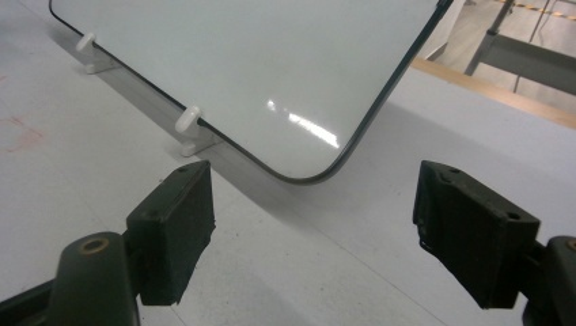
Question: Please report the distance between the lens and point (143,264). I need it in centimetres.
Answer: Around 6.7 centimetres

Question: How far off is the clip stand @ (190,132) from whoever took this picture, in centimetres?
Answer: Around 21.7 centimetres

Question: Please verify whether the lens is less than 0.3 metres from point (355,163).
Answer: Yes

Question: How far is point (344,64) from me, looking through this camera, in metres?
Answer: Around 0.186 metres

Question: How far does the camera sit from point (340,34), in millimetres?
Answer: Around 192 millimetres

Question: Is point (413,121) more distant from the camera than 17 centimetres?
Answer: Yes

